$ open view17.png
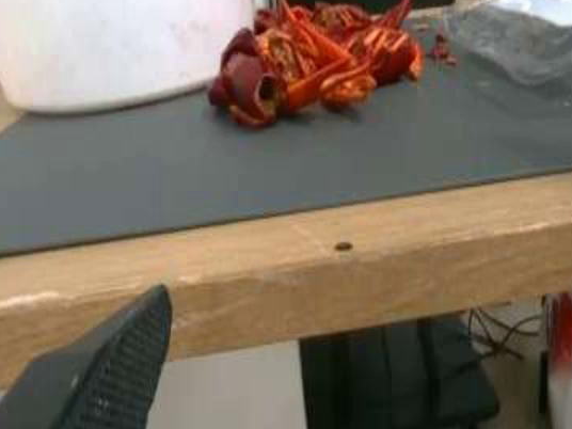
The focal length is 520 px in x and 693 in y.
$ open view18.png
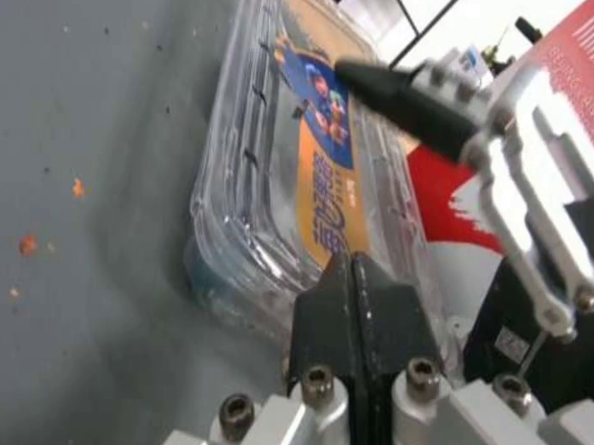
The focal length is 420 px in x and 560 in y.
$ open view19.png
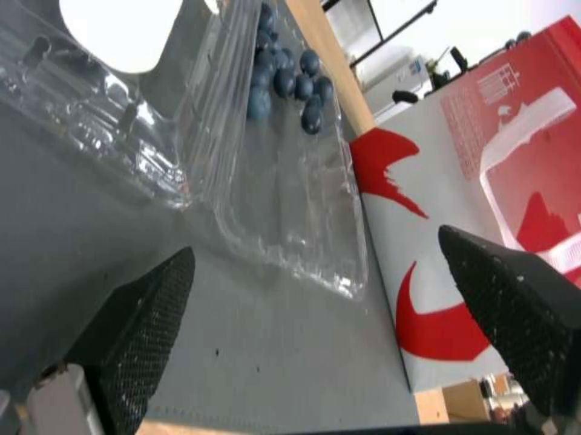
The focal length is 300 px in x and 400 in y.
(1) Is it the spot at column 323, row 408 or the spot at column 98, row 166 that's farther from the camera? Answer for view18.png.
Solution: spot at column 98, row 166
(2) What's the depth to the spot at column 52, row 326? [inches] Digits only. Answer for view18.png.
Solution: 3.9
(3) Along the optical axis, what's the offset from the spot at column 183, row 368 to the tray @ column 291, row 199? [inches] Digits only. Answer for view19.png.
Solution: 4.9
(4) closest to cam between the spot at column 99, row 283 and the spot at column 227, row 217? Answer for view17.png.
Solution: spot at column 99, row 283
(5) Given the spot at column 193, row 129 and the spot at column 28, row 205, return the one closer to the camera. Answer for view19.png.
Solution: spot at column 28, row 205
